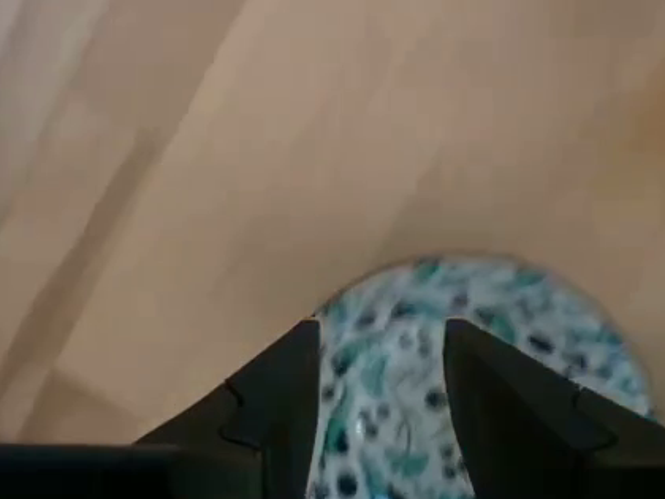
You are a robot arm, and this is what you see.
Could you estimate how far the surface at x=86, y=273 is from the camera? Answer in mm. 203 millimetres.
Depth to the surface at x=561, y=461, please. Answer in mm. 57 millimetres.
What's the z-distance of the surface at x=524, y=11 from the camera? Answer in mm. 196 millimetres.
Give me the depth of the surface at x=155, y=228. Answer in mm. 199 millimetres.
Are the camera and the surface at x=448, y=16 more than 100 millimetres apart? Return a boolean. True
